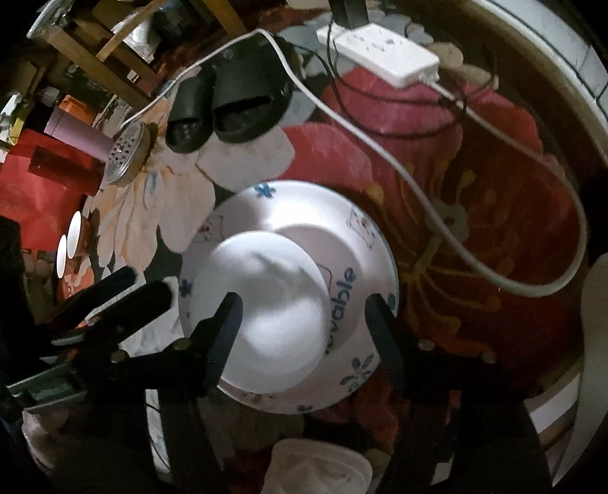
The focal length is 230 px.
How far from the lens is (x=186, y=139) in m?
0.307

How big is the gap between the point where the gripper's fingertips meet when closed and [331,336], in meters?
0.062

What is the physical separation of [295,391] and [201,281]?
0.114m

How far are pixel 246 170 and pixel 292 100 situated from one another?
0.378 ft

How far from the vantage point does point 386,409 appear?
16.9 centimetres

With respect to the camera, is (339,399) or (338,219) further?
(338,219)

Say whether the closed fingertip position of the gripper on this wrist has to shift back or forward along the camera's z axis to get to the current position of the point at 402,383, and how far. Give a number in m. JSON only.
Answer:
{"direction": "back", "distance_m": 0.066}

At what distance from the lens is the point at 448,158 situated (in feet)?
0.647

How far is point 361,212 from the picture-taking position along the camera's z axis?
0.155 meters

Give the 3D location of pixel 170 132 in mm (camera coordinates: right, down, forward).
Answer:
(-214, -181, 309)

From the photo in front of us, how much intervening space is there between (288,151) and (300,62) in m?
0.175

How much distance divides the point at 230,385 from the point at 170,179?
0.297 meters

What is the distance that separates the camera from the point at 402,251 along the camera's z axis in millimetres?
197

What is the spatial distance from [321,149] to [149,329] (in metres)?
0.336

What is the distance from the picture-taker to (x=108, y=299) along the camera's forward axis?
14.7 centimetres

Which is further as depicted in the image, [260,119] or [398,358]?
[260,119]

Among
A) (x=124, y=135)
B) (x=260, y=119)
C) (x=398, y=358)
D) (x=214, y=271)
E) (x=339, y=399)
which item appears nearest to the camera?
(x=398, y=358)

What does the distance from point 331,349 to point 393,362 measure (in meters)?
0.101

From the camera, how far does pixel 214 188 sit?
0.276 metres

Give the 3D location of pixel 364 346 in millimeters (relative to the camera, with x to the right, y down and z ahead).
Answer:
(47, 75, 152)

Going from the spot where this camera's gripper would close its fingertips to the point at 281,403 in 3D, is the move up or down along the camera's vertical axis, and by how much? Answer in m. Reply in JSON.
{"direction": "down", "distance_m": 0.087}

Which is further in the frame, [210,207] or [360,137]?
[210,207]

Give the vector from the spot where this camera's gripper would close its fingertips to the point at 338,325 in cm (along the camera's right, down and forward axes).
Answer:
(2.9, 2.8, 4.3)

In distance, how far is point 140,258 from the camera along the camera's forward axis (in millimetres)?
301

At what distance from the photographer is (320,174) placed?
0.236 metres

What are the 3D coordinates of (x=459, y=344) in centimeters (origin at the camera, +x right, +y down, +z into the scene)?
(14.5, 9.3, 16.0)

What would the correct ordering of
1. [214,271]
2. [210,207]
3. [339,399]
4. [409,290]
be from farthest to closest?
[210,207] → [409,290] → [214,271] → [339,399]
